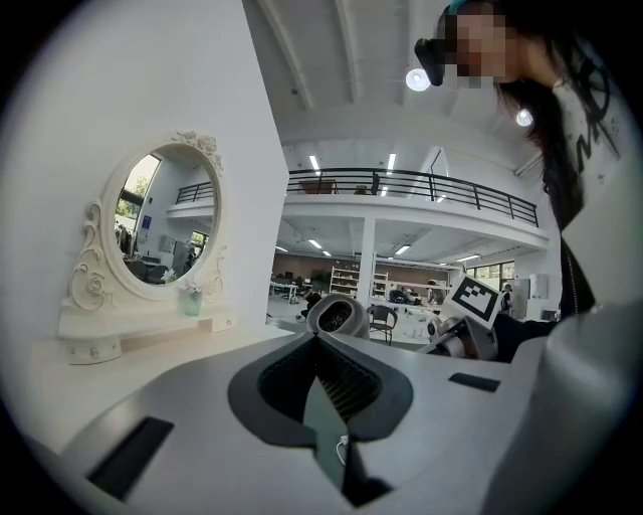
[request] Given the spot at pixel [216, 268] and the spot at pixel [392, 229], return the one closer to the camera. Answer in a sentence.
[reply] The nearer to the camera, of the spot at pixel [216, 268] and the spot at pixel [392, 229], is the spot at pixel [216, 268].
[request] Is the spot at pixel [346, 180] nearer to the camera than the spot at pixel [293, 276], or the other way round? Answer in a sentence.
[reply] Of the spot at pixel [293, 276] and the spot at pixel [346, 180], the camera is closer to the spot at pixel [346, 180].
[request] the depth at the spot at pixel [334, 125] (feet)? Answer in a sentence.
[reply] Seen from the camera, the spot at pixel [334, 125] lies at a depth of 10.8 feet.
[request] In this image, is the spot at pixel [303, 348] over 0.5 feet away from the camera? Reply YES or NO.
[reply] NO
